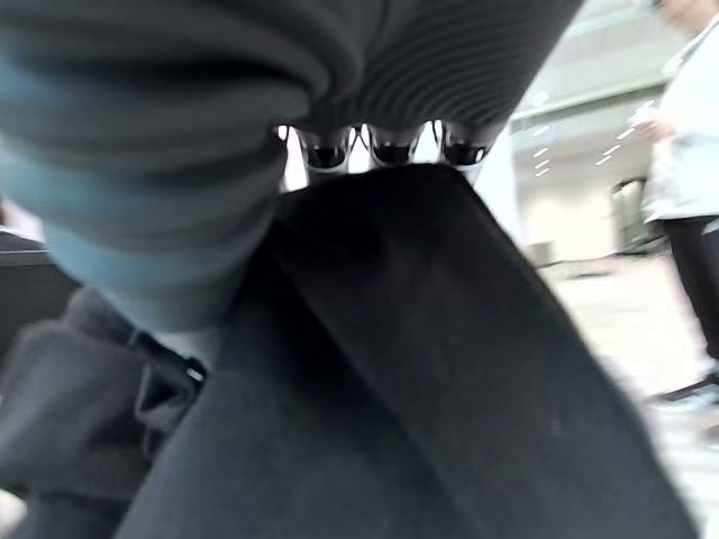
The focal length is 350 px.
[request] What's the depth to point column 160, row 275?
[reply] 69 millimeters
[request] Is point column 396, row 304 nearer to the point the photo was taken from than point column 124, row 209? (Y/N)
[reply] N
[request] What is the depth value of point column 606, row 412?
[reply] 73 millimeters
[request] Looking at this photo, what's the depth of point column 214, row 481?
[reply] 60 millimeters
